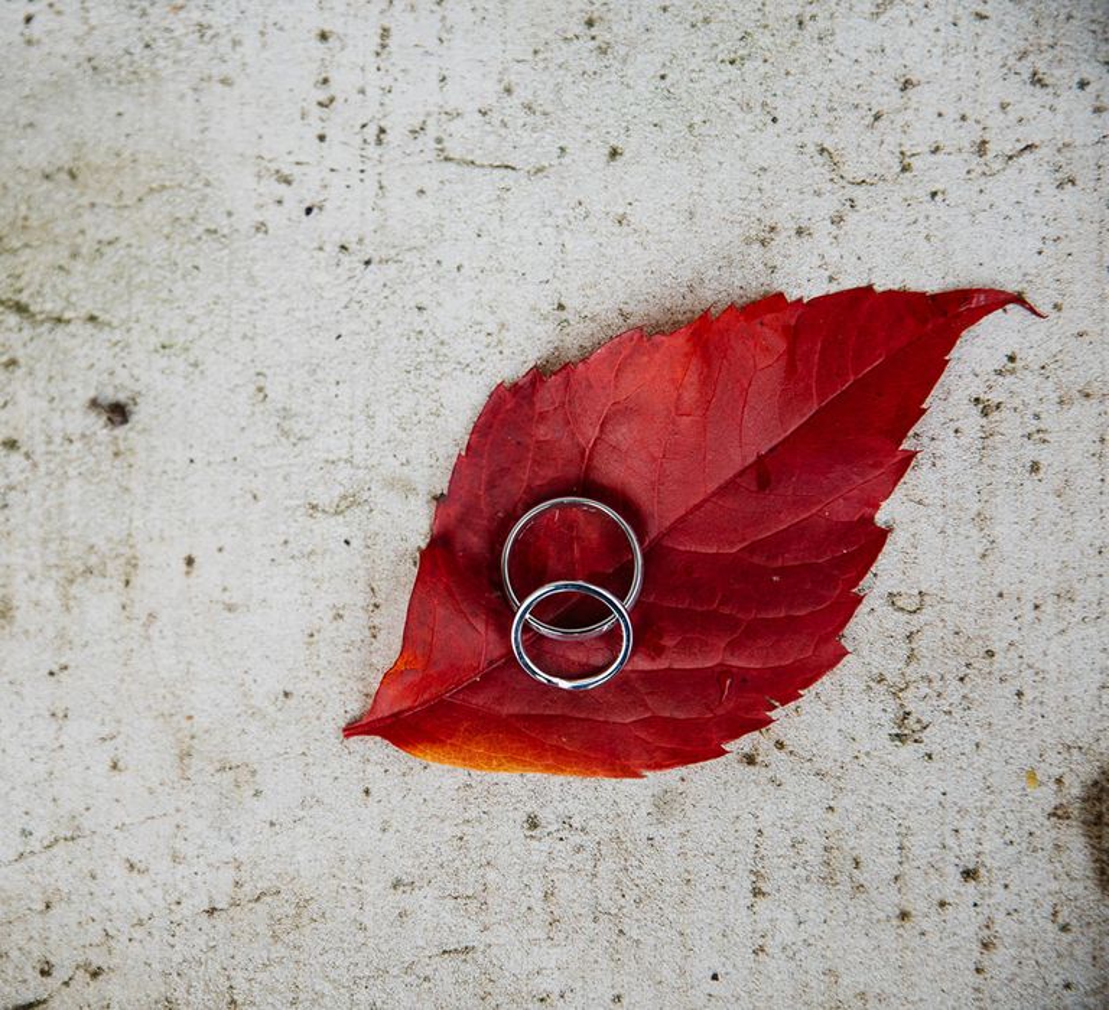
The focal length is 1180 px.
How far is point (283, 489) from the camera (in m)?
0.19
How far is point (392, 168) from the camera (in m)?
0.19
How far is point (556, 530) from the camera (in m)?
0.18
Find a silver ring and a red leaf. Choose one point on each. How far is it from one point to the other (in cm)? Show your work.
Silver ring: pixel (634, 570), depth ≈ 17.1 cm
Red leaf: pixel (708, 520), depth ≈ 17.2 cm
Gap in the image plane ≈ 1.3 cm
Depth gap = 17.2 - 17.1 = 0.1 cm
Straight-line distance = sqrt(gap in the image plane^2 + depth gap^2) = sqrt(1.3^2 + 0.1^2) = 1.3 cm
